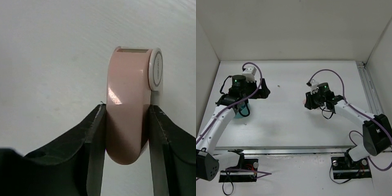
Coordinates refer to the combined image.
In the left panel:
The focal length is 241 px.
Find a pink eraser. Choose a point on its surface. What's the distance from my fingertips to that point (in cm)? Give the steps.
Where the fingertips would meet: pixel (127, 110), depth: about 14.9 cm
Pink eraser: pixel (128, 83), depth: about 12.8 cm
Forward = object depth - fingertip depth = 12.8 - 14.9 = -2.1 cm
Right of the fingertips: about 0.1 cm
Down from the fingertips: about -1.7 cm
Distance = sqrt(forward^2 + right^2 + down^2) = sqrt((-2.1)^2 + 0.1^2 + (-1.7)^2) = 2.7 cm
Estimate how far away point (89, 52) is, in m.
0.249
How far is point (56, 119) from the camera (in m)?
0.263
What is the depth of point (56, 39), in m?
0.258
